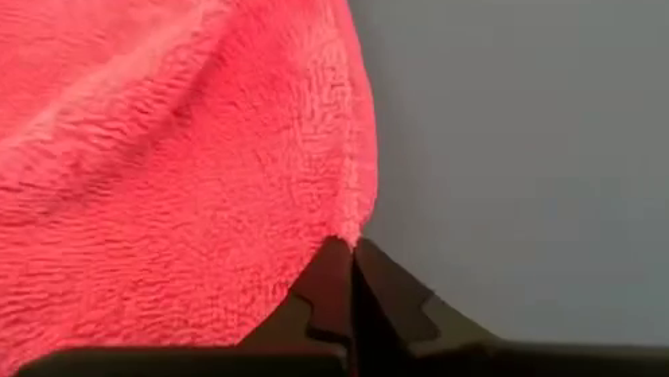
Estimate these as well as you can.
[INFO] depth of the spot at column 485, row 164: 0.150 m
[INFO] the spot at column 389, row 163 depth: 0.148 m
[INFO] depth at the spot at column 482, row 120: 0.155 m
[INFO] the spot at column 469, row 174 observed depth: 0.148 m
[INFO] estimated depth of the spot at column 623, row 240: 0.143 m
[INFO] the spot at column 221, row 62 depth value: 0.137 m
